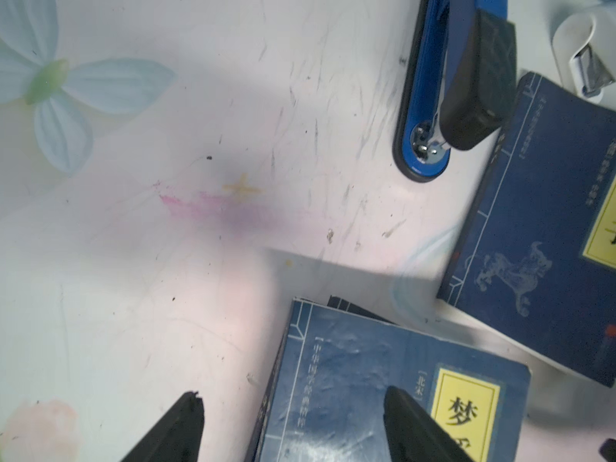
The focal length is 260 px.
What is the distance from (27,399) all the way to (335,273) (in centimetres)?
19.1

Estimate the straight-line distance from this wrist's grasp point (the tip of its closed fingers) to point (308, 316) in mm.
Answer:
53

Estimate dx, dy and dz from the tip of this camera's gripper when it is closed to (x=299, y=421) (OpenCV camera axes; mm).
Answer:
(1, 41, 43)

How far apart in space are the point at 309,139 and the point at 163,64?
102mm

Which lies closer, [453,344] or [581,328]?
[453,344]

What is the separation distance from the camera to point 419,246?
19.2cm

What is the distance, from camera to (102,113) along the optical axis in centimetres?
15.4

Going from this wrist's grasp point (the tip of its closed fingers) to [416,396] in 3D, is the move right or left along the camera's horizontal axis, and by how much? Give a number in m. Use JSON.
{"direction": "right", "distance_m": 0.066}

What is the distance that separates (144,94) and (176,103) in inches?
0.76

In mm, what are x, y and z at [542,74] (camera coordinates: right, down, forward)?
(180, -112, 219)

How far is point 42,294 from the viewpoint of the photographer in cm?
13.7

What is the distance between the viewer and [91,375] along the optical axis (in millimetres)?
138

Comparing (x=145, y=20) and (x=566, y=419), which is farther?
(x=566, y=419)

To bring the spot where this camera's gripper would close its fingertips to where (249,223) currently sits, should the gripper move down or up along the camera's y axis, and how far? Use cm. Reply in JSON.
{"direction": "up", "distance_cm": 6.0}

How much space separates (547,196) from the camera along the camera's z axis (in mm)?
207

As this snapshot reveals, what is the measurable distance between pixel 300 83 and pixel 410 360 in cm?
18.0

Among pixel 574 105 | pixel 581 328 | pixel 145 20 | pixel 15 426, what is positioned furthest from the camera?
pixel 574 105

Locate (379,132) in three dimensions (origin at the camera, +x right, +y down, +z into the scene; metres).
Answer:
(0.050, -0.065, 0.193)

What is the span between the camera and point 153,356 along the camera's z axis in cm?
14.6

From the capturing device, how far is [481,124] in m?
0.143

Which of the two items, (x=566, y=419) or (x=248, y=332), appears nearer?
(x=248, y=332)

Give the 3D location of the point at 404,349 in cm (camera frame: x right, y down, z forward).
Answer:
(5.5, 6.4, 14.8)

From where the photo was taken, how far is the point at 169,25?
0.168 meters

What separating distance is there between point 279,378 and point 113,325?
102 mm

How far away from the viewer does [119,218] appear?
0.150m

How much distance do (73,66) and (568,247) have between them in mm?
352

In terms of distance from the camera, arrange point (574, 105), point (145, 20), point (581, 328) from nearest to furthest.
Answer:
1. point (145, 20)
2. point (581, 328)
3. point (574, 105)
